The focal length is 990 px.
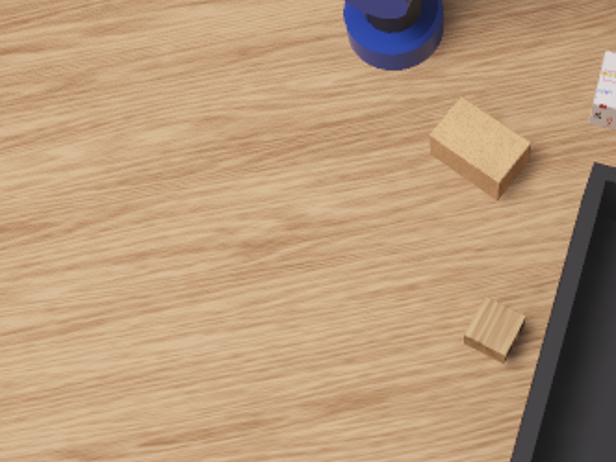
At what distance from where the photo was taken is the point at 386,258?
2.377 ft

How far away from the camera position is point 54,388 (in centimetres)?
73.2

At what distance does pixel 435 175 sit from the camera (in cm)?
73.9

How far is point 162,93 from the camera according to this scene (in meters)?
0.794

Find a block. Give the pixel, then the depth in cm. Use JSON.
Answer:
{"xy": [494, 329], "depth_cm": 66.5}

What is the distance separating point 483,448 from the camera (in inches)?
26.51

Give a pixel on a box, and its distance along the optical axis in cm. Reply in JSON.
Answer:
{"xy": [479, 147], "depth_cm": 69.8}

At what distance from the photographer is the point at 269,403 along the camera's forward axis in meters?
0.705
